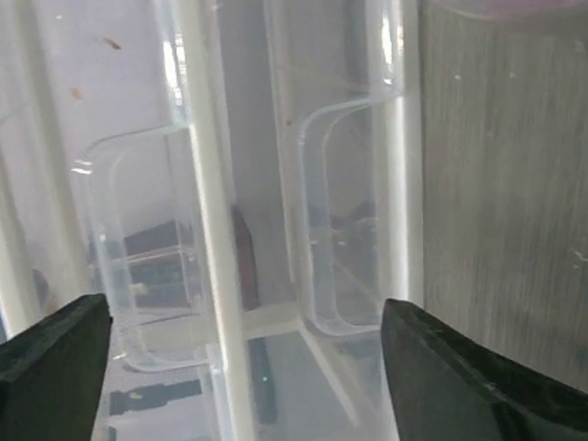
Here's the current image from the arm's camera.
### Can you tell me which is farther away, point (524, 155) or point (433, 134)?
Point (433, 134)

### Between point (489, 396) and point (434, 245), which is at greater depth?
Point (434, 245)

### Give me the depth of point (454, 359). (Unit: centimeters) Roughly is fine.
10 centimetres

### what depth is point (523, 325) at
(Unit: centimeters) Roughly is fine.
16 centimetres

### What depth would a depth sensor at the camera report for point (526, 191) in centimeters? Roughly is fine.
15 centimetres

